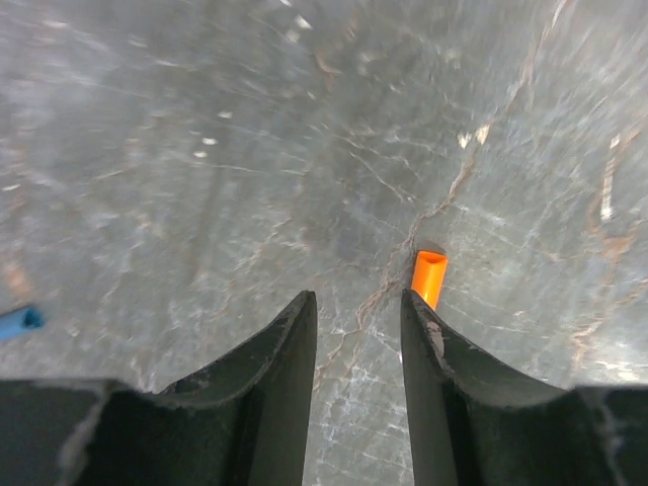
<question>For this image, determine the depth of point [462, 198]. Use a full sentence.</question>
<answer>The camera is separated from point [462, 198] by 17.5 centimeters.</answer>
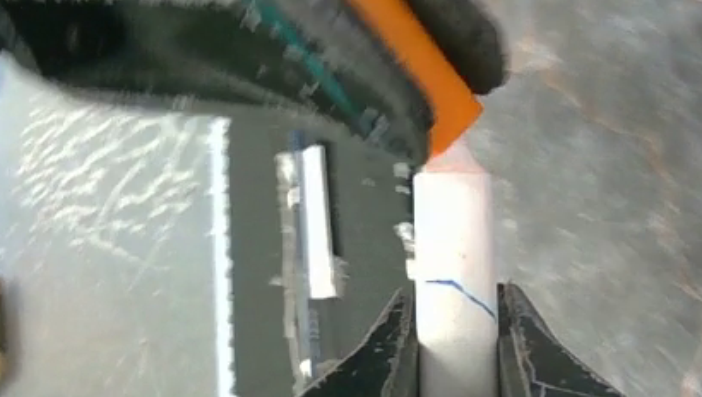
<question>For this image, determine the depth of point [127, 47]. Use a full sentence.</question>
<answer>The camera is separated from point [127, 47] by 14.3 centimeters.</answer>
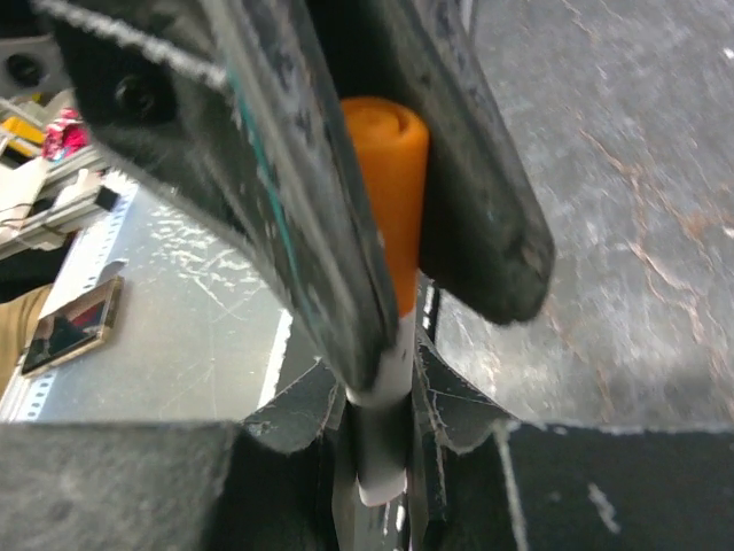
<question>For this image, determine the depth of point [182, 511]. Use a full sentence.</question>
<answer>The camera is separated from point [182, 511] by 3.1 centimeters.</answer>
